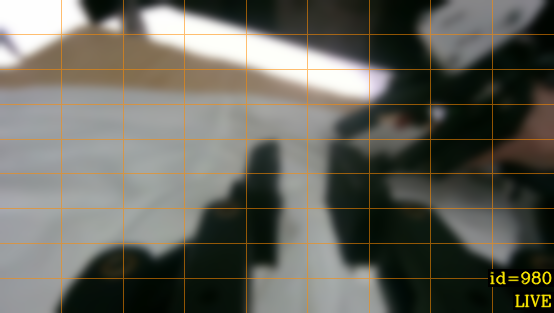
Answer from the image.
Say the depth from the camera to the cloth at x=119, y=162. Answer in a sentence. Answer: By my estimate, the cloth at x=119, y=162 is 28.3 cm from the camera.
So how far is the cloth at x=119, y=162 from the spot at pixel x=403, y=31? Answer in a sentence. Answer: The 3D distance between the cloth at x=119, y=162 and the spot at pixel x=403, y=31 comes to 107.0 cm.
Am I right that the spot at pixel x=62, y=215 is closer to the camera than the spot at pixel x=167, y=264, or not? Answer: no
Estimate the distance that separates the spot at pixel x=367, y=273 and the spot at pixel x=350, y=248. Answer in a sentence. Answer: Measured point to point, the spot at pixel x=367, y=273 and the spot at pixel x=350, y=248 are 16.2 cm apart.
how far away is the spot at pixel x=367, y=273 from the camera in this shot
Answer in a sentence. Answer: The picture puts the spot at pixel x=367, y=273 at a depth of 22.3 cm.
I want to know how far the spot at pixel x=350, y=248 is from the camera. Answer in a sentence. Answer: Seen from the camera, the spot at pixel x=350, y=248 lies at a depth of 8.2 cm.
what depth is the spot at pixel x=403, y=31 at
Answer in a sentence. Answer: The spot at pixel x=403, y=31 is at a depth of 102.7 cm.
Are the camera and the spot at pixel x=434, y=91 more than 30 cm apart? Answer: no
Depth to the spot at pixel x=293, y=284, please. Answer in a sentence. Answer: Measured from the camera, the spot at pixel x=293, y=284 is 21.7 cm away.
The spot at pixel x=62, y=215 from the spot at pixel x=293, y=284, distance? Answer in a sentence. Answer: A string stretched from the spot at pixel x=62, y=215 to the spot at pixel x=293, y=284 would measure 20.7 cm.
